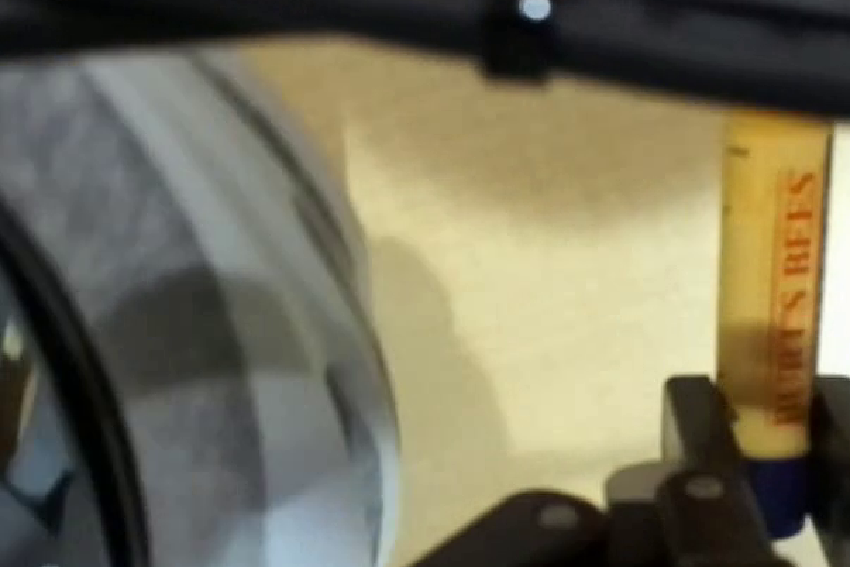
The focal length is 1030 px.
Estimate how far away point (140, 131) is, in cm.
11.8
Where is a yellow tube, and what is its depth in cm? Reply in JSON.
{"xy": [773, 251], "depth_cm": 15.1}
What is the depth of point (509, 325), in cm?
26.1
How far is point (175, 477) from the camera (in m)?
0.13
